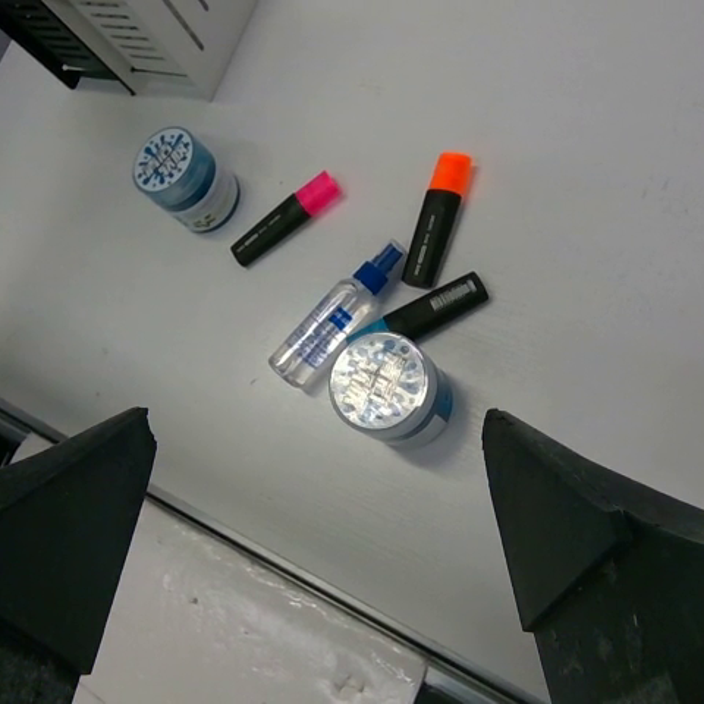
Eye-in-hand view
Closer to the TCP: the orange cap at 453,167 or the blue cap at 373,272? -> the blue cap
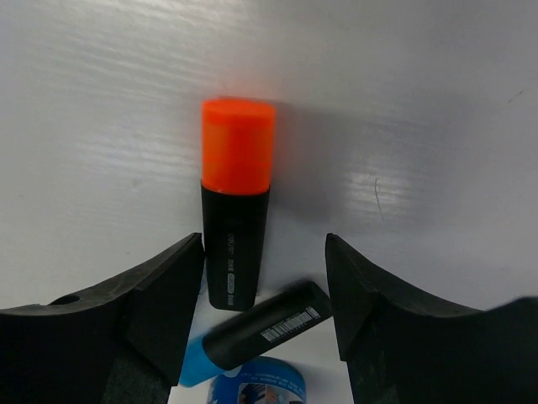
Closer to the TCP: the orange cap at 238,126 or the blue cap at 198,369? -> the orange cap
